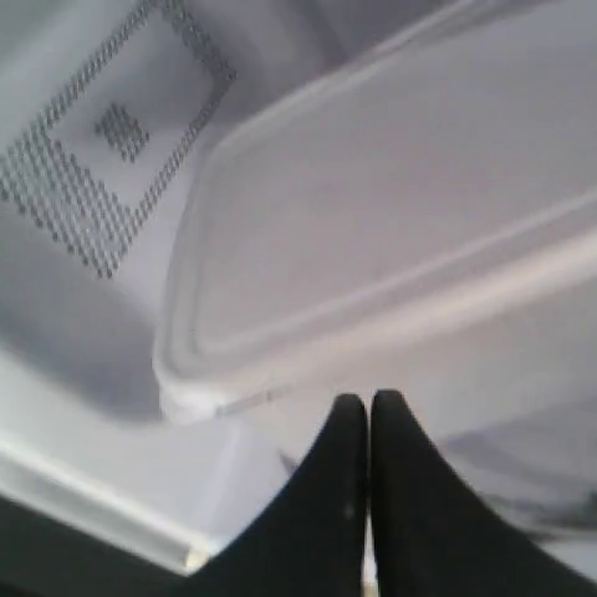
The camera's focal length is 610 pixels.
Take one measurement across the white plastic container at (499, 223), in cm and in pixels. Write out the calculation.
Physical span: about 12.9 cm
Edge pixels: (431, 29), (503, 420)
Span in pixels = sqrt((503 - 431)^2 + (420 - 29)^2) = 398 px
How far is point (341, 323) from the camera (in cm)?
13.7
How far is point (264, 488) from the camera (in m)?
0.207
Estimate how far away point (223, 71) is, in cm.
28.8
